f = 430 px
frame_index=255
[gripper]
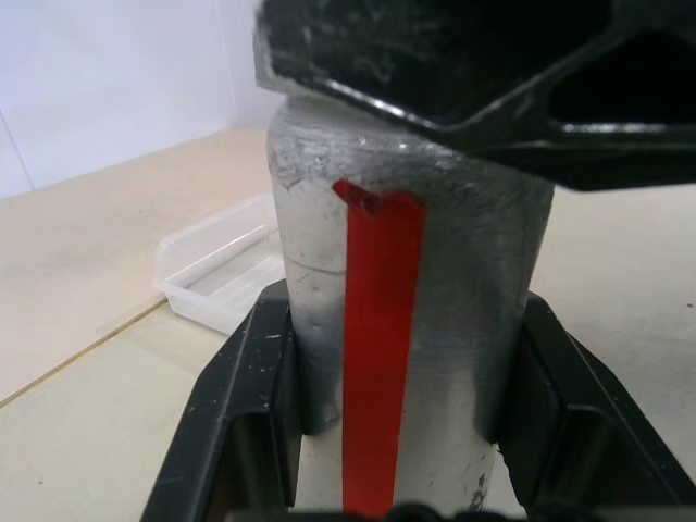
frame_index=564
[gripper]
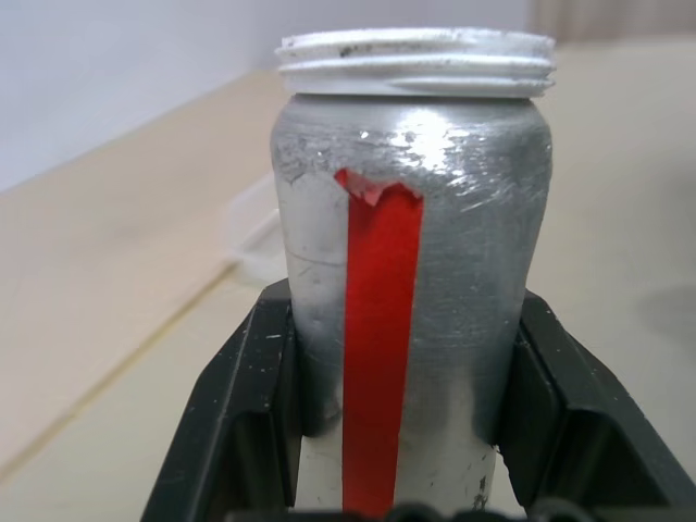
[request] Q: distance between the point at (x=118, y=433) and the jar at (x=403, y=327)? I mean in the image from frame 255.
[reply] ~17.8 cm
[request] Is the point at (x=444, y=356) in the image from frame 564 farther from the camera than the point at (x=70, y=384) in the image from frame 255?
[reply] no
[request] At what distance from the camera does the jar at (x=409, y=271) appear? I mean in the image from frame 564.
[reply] ~5.7 cm
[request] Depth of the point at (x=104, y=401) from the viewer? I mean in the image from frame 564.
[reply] ~20.1 cm
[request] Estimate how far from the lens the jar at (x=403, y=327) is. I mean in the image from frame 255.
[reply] ~6.0 cm
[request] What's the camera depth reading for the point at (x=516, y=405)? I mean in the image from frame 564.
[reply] ~7.0 cm
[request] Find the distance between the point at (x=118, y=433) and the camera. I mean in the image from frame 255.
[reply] ~18.6 cm
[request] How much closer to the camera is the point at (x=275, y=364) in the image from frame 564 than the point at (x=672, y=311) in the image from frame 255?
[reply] 16.3 cm
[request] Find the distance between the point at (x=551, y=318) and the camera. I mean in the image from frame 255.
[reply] ~7.3 cm
